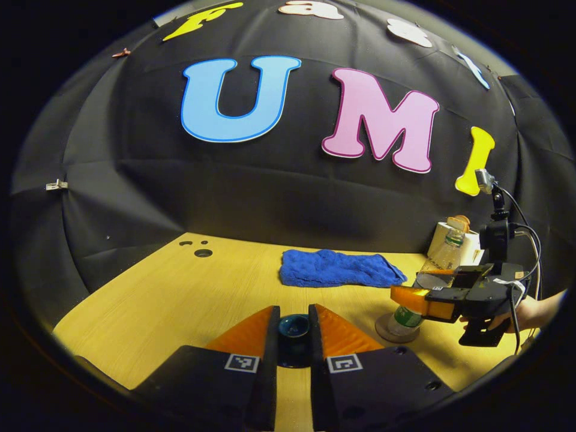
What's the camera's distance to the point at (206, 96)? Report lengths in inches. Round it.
Measured from the camera, the point at (206, 96) is 15 inches away.

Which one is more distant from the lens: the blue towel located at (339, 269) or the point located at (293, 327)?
Of the two, the blue towel located at (339, 269) and the point located at (293, 327), the farther is the blue towel.

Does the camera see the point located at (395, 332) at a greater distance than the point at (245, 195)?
No.

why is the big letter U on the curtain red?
It isn't red, it's light blue.

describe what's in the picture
A fisheye view of a yellow wood table with a folded cloth, a clear bottle by a second handheld gripper on the right, a small dark round object at the near gripper's fingers, and big colorful letters on a black curtain behind.

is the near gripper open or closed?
It's partly open, with a narrow gap between the fingers.

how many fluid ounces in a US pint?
16 US fluid ounces

